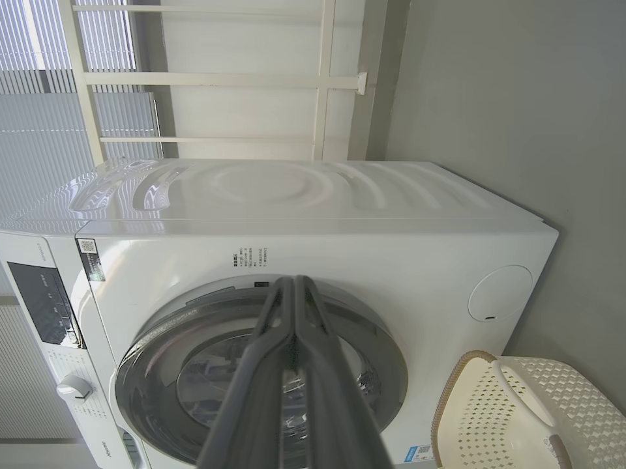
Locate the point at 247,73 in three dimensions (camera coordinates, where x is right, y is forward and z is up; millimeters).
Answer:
(-185, 888, 457)

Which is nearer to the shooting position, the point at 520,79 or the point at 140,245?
the point at 140,245

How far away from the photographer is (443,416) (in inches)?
21.89

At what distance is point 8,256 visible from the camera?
0.371m

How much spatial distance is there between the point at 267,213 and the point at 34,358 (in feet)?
5.078

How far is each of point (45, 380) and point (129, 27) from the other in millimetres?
1552

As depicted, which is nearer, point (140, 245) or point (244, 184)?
point (140, 245)

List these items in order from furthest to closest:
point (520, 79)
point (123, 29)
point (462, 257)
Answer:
1. point (123, 29)
2. point (520, 79)
3. point (462, 257)

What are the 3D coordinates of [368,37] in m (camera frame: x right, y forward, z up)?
(0.159, 0.925, 0.569)

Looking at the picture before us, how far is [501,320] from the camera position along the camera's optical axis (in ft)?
1.702

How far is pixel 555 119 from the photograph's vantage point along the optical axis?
1.548ft

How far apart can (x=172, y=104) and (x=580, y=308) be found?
3.394 feet

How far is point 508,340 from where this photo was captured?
0.561 meters

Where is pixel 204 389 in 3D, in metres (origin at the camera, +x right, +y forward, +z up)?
(-0.182, 0.524, -0.263)

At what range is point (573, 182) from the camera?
45.1 cm

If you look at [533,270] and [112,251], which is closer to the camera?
[112,251]

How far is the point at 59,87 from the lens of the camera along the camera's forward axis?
34.72 inches

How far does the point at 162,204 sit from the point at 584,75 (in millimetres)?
593

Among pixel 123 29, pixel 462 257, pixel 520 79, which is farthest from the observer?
pixel 123 29

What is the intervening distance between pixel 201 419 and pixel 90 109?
84.4cm

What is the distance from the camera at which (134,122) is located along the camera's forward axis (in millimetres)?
928

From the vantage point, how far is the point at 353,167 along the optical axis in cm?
67.1

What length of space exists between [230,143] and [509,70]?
738 millimetres
